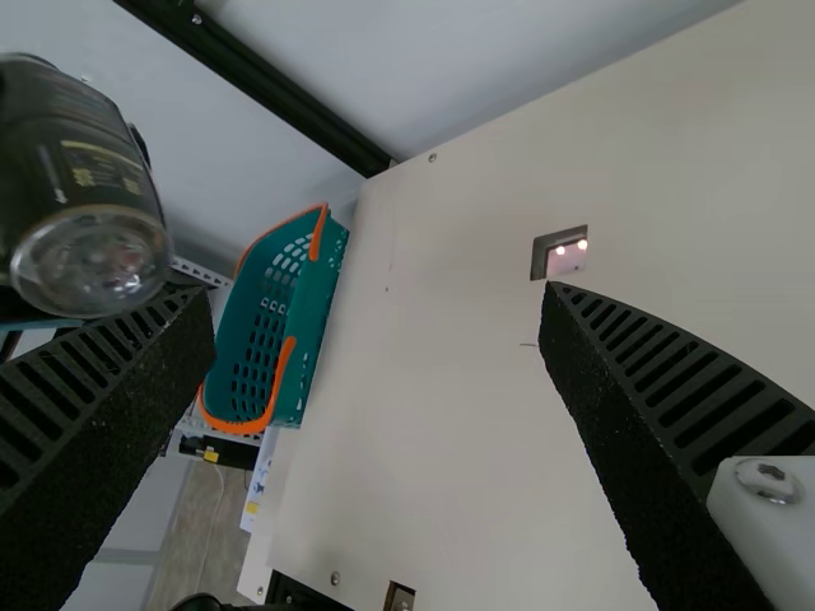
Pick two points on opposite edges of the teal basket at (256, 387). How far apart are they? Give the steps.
True size ≈ 38.6 cm
Edges: (242, 435), (306, 211)
Size in pixels = √((306 - 242)² + (435 - 211)²) = 233 px
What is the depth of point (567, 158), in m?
0.538
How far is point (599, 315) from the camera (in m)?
0.100
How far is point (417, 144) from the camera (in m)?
0.803
